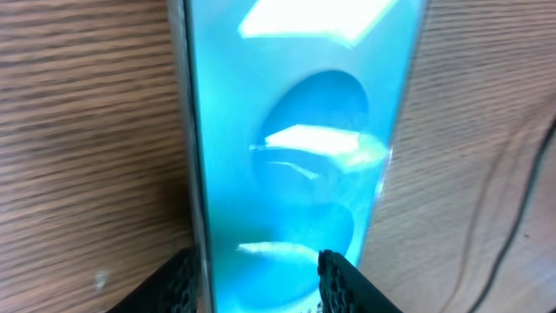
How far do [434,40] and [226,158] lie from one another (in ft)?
0.284

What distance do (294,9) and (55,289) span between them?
101 mm

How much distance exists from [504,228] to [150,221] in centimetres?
25.7

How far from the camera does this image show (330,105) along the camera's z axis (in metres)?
0.092

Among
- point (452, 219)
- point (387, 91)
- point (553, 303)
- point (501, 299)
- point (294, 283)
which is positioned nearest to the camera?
point (387, 91)

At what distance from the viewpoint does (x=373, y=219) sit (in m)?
0.150

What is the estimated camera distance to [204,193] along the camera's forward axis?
0.088 meters

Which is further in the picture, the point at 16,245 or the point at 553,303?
the point at 553,303

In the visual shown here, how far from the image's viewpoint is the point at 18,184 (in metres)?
0.072

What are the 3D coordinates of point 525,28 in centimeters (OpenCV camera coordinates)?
(10.5, -5.4, 13.7)

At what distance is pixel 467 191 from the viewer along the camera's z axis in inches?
7.23

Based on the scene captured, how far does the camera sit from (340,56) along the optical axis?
86 mm

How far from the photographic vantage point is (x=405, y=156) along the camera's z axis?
0.456 ft

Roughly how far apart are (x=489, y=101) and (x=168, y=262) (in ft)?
0.504

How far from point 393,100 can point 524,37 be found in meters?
0.083

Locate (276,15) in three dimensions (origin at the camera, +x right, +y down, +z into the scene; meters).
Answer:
(-0.001, -0.033, 0.073)

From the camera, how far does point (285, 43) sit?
0.077m

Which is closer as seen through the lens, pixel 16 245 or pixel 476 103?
pixel 16 245

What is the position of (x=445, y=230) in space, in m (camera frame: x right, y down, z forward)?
(0.100, 0.044, 0.194)

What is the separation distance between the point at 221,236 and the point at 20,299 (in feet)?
0.190

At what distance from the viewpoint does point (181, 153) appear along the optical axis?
88 millimetres

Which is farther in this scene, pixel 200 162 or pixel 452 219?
pixel 452 219

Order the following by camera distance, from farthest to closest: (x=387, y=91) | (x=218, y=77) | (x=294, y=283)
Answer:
(x=294, y=283) → (x=387, y=91) → (x=218, y=77)
